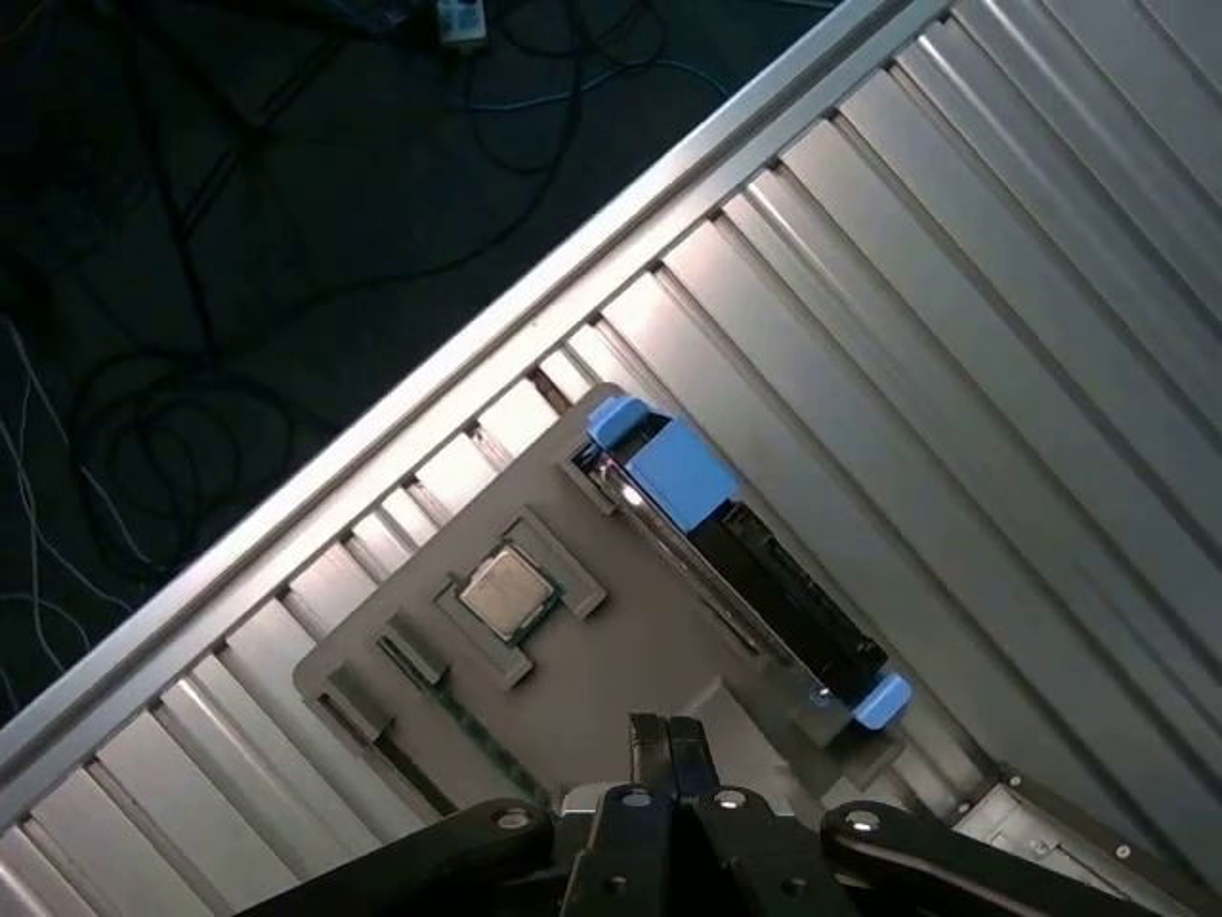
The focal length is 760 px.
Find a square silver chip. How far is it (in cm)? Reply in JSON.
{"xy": [506, 591], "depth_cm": 34.3}
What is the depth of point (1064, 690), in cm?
37.2
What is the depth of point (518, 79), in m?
1.209
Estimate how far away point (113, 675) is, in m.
0.354
